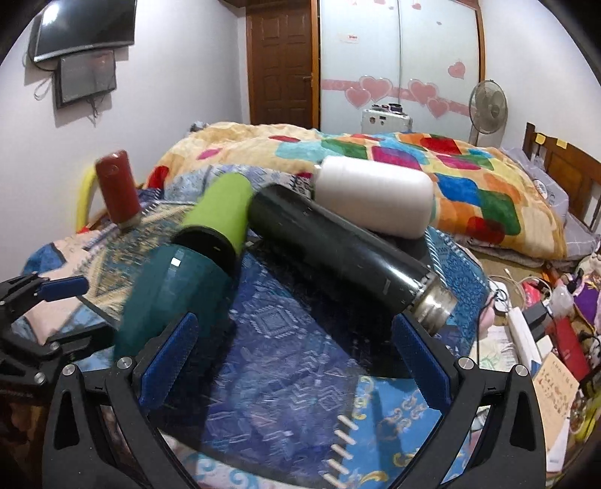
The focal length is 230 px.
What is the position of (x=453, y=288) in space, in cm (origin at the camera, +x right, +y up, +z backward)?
(22.0, -5.3, -26.3)

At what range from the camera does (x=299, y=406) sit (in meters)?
0.119

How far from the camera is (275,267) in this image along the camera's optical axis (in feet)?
0.735

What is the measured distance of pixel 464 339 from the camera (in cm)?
23.2

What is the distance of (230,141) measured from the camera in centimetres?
74.6

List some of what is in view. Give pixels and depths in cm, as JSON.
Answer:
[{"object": "rug", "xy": [285, 376], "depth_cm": 13.6}, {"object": "teal cup", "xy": [169, 297], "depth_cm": 10.9}, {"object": "green bottle", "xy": [221, 210], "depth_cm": 20.3}]

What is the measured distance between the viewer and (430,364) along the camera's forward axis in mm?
68

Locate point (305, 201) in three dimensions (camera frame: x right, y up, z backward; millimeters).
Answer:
(10, 43, -206)

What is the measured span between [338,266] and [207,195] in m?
0.168

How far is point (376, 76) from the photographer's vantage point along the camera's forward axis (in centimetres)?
145.7

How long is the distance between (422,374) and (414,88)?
216.0cm

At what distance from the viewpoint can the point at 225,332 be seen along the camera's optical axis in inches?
6.38

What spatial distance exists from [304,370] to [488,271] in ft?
1.930

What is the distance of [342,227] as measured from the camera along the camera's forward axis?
6.55 inches

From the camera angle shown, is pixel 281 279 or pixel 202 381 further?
pixel 281 279

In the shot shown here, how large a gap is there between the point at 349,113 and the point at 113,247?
2027 mm

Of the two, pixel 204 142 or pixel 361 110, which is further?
pixel 361 110
